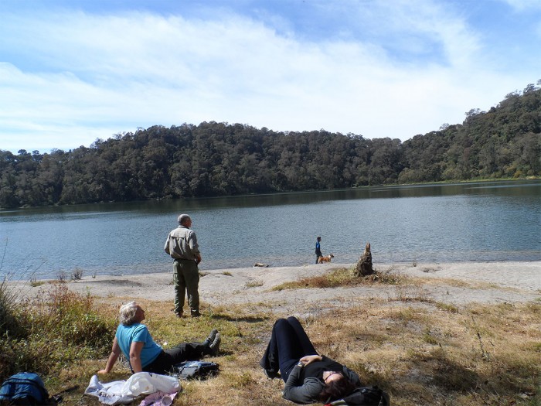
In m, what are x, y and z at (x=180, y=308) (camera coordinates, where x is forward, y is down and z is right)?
(7.71, 2.09, -1.79)

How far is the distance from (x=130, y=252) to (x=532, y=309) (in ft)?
89.6

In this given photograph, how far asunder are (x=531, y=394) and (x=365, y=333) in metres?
2.39

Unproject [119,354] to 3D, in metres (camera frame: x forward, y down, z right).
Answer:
(5.09, 1.99, -1.99)

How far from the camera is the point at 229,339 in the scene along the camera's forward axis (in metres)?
6.18

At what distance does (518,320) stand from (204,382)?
18.9ft

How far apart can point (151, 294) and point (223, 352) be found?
8018 millimetres

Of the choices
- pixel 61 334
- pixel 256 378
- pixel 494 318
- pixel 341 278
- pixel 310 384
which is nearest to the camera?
pixel 310 384

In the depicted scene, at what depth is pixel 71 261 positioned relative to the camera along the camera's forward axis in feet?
91.5

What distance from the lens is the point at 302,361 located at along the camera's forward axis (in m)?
4.15

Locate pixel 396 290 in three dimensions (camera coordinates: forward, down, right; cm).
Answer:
(976, 220, 319)

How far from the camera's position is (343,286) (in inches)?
444

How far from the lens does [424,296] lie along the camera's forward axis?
922 cm

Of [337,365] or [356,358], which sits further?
[356,358]

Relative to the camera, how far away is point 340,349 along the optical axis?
5449 millimetres

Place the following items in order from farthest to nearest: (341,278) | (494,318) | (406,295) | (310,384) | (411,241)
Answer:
1. (411,241)
2. (341,278)
3. (406,295)
4. (494,318)
5. (310,384)

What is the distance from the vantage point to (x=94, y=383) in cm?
414

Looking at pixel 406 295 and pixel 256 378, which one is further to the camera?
pixel 406 295

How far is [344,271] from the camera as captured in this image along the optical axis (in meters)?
13.3

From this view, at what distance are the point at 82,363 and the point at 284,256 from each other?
20615mm

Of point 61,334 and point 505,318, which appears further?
point 505,318

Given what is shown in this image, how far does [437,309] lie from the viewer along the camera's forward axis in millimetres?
7664

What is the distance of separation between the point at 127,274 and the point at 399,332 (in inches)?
742
